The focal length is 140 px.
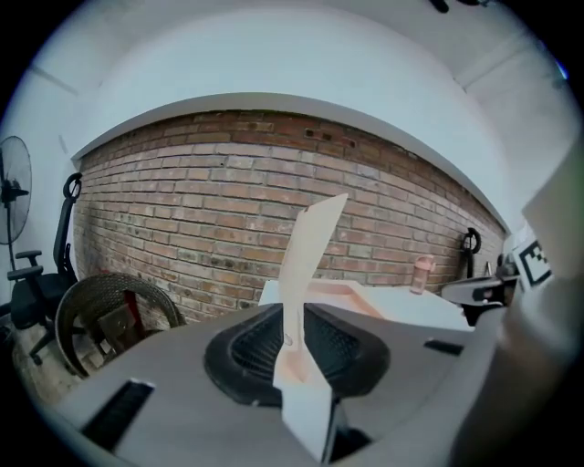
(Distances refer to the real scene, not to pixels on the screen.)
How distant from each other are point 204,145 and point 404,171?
938mm

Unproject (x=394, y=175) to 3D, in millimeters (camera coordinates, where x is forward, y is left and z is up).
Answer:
(536, -475, 274)

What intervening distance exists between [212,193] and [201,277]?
0.357 metres

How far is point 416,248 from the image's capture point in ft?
1.867

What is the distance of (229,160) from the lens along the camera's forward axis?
0.487m

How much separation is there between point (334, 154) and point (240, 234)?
50.2 centimetres

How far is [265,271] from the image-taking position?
526mm

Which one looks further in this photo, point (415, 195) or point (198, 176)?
point (415, 195)

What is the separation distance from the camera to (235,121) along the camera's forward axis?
473 mm

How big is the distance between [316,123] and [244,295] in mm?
794

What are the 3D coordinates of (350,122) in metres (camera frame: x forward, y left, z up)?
(0.440, -0.228, 0.447)

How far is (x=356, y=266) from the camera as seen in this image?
1.809 feet

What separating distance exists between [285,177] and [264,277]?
1.327 feet

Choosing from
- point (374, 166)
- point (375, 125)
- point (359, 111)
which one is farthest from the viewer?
point (374, 166)

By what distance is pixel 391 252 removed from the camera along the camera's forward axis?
22.02 inches

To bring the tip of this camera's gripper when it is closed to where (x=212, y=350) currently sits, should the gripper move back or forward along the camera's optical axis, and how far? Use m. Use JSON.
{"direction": "back", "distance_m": 0.069}

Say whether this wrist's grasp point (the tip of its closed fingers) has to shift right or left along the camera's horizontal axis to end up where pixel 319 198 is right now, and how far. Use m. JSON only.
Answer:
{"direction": "right", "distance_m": 0.092}

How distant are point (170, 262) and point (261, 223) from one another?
0.470 m

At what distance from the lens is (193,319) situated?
0.516 meters

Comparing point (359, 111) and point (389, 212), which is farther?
point (389, 212)

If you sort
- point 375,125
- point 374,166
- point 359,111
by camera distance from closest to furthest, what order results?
point 359,111 → point 375,125 → point 374,166

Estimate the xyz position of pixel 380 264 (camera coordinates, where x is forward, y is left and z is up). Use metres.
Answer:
(0.560, -0.397, -0.145)

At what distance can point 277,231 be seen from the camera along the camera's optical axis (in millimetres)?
520

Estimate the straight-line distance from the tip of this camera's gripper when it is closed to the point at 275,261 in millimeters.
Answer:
428

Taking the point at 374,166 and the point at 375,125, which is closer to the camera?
the point at 375,125

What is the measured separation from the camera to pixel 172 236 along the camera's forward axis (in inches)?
19.15

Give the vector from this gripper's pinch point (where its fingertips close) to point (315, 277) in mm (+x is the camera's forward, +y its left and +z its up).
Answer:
(432, -78, -128)
